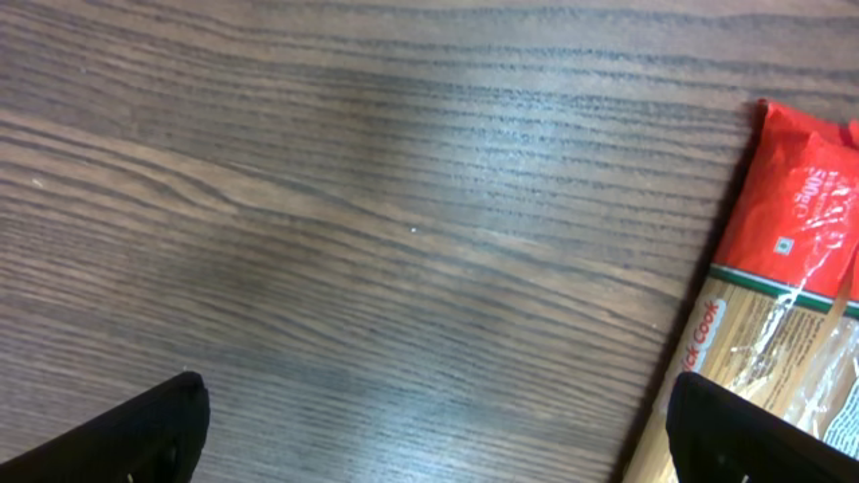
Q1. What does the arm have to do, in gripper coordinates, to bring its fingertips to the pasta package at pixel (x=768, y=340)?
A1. 0.130 meters to the right, 0.035 meters down, 0.062 meters forward.

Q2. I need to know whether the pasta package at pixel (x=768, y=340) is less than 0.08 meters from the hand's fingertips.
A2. No.

